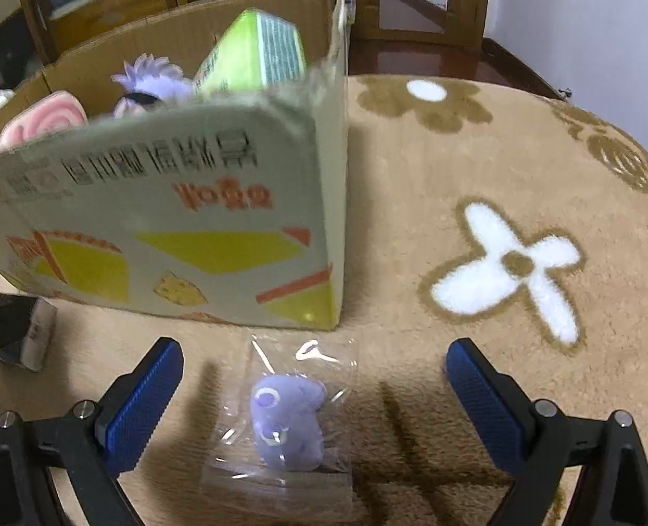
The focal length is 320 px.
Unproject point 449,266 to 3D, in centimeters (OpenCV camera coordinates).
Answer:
(6.3, 0.2, 15.2)

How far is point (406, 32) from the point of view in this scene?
142.9cm

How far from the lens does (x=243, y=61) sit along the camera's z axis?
83mm

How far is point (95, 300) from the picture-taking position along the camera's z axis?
14.3cm

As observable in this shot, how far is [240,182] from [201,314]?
87 mm

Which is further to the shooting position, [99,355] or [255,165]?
[99,355]

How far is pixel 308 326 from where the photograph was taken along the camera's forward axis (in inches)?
5.40

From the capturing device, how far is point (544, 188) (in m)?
0.17

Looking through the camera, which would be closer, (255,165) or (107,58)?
(255,165)

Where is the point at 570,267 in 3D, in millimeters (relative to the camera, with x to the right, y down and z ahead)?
(137, 4, 140)

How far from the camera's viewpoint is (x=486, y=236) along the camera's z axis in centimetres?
15.8

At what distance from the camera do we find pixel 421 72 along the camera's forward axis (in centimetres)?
125.3

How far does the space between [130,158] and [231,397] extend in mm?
104

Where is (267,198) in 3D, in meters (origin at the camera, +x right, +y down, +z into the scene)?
(-0.013, -0.015, 0.073)

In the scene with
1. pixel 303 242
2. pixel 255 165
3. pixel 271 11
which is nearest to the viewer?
pixel 255 165

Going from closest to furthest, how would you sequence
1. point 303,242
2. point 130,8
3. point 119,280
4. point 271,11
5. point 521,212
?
point 303,242 < point 119,280 < point 271,11 < point 521,212 < point 130,8

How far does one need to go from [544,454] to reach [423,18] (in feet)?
6.61

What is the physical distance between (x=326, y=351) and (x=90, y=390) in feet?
0.41

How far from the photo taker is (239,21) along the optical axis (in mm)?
86

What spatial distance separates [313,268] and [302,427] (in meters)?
0.06

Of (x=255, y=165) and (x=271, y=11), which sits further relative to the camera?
(x=271, y=11)

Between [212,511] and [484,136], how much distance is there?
0.916 feet

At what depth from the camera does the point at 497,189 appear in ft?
0.58
